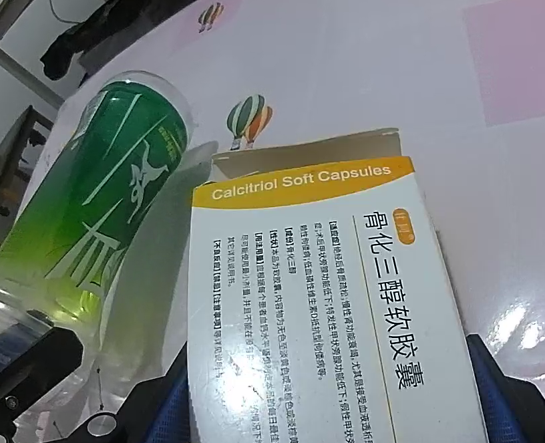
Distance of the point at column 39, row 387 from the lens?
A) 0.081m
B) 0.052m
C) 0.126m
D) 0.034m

C

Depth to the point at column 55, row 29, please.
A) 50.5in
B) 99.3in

A

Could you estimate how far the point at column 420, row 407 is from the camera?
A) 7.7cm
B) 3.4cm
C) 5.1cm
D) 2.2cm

A

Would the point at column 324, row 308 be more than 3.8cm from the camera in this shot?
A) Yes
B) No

A

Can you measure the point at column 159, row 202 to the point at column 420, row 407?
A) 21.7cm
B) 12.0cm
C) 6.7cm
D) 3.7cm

A

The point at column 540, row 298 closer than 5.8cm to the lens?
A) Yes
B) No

B

